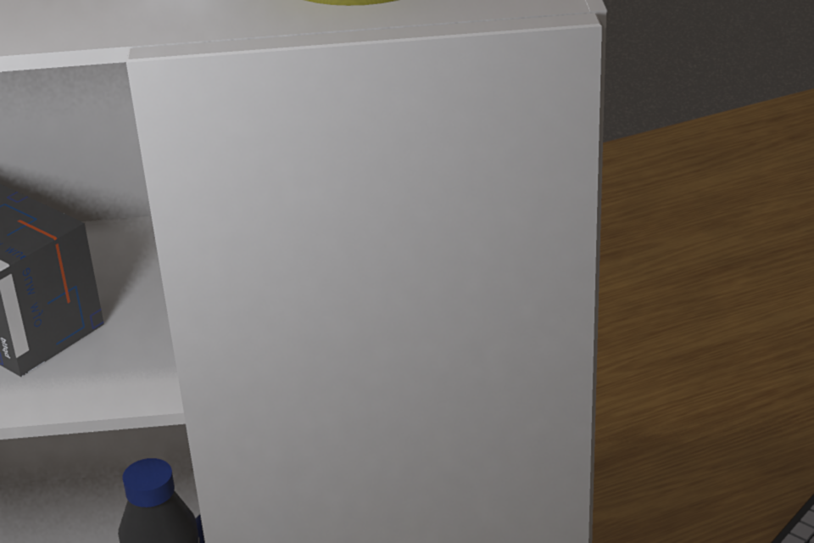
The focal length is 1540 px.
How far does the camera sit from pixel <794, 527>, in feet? 4.5 feet
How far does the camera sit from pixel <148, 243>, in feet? 3.3 feet
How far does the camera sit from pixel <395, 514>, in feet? 2.9 feet
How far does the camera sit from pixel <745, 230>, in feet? 5.9 feet
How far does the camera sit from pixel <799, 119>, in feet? 6.7 feet
